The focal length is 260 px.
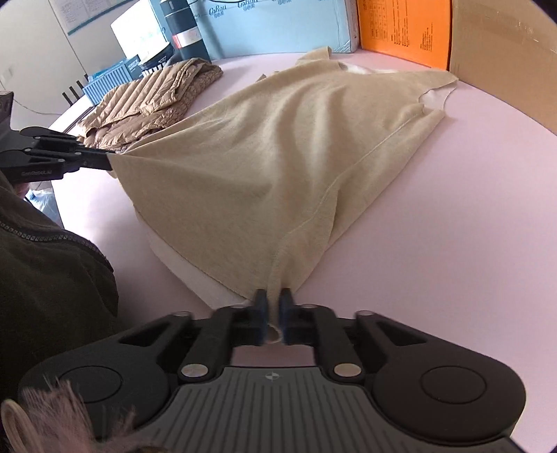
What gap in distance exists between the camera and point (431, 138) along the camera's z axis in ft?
0.843

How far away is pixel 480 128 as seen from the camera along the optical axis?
0.261 meters

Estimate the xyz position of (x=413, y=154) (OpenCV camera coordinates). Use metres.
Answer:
(0.153, -0.086, 0.242)

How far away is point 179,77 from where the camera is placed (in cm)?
40.3

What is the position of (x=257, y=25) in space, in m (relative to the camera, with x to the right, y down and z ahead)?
(-0.030, -0.470, 0.450)

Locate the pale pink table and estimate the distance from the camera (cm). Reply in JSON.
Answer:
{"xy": [453, 215], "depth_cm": 21.5}

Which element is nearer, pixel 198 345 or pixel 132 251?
pixel 198 345

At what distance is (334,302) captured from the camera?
198 millimetres

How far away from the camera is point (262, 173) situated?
9.42 inches

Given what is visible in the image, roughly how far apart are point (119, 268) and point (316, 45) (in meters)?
0.549

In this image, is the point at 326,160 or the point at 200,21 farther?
the point at 200,21

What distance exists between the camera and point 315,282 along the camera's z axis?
0.688 ft

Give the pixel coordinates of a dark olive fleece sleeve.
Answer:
(52, 272)

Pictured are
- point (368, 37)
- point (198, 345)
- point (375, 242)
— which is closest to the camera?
point (198, 345)

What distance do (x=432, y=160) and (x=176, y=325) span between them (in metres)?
0.301

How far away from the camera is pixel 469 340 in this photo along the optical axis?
0.485 feet

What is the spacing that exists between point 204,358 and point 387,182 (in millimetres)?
227

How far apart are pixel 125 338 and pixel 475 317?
0.233 meters

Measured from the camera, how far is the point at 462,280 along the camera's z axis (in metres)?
0.178
